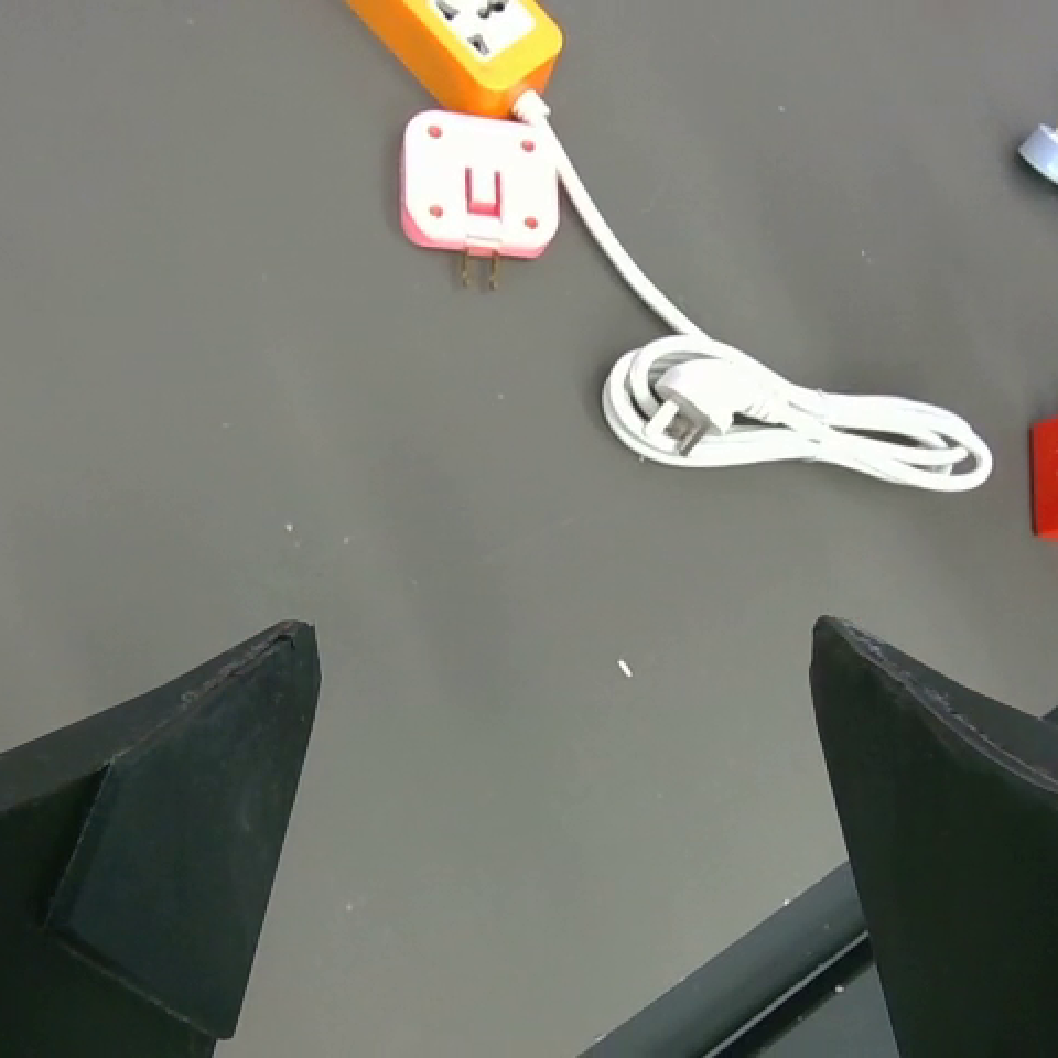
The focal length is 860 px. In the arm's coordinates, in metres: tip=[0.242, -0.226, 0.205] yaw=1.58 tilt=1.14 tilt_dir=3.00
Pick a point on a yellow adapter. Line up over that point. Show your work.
Yellow adapter: at (479, 54)
Going straight down, the gripper lands at: (411, 697)
Offset right in the image ≈ 0.010 m
Offset up in the image ≈ 0.257 m
Image right, in the arm's axes = (cos(yaw), sin(yaw)) = (cos(1.58), sin(1.58)) = (-0.009, 1.000)
Image up, in the arm's axes = (-sin(yaw), cos(yaw)) = (-1.000, -0.009)
Move = offset right × image right + offset up × image up = 0.010 × (-0.009, 1.000) + 0.257 × (-1.000, -0.009) = (-0.257, 0.008) m
Goal = tip + move = (0.242, -0.226) + (-0.257, 0.008) = (-0.015, -0.218) m
Distance to move = √((-0.257)² + 0.008²) = 0.257 m
Lined up before the move (within 0.02 m)? 0.257 ≥ 0.02, so no
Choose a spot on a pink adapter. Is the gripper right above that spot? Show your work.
Pink adapter: at (479, 177)
Going straight down, the gripper lands at: (411, 697)
Offset right in the image ≈ 0.015 m
Offset up in the image ≈ 0.210 m
Image right, in the arm's axes = (cos(yaw), sin(yaw)) = (cos(1.58), sin(1.58)) = (-0.009, 1.000)
Image up, in the arm's axes = (-sin(yaw), cos(yaw)) = (-1.000, -0.009)
Move = offset right × image right + offset up × image up = 0.015 × (-0.009, 1.000) + 0.210 × (-1.000, -0.009) = (-0.210, 0.013) m
Goal = tip + move = (0.242, -0.226) + (-0.210, 0.013) = (0.032, -0.213) m
Distance to move = √((-0.210)² + 0.013²) = 0.210 m
Lined up (within 0.02 m)? 0.210 ≥ 0.02, so no
